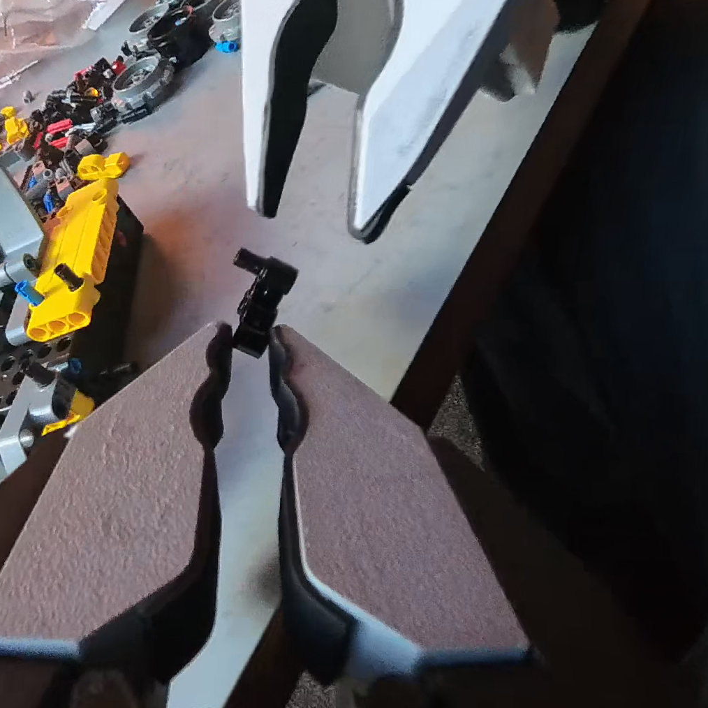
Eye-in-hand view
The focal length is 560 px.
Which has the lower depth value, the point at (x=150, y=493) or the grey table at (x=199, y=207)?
The point at (x=150, y=493)
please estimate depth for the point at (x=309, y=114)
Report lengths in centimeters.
25.0 centimeters
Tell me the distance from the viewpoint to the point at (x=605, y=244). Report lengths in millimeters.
273 millimeters
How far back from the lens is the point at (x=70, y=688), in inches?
2.2 inches
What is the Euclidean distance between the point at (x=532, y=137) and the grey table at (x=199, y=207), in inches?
5.0 inches
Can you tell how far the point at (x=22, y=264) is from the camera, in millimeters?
177 millimeters
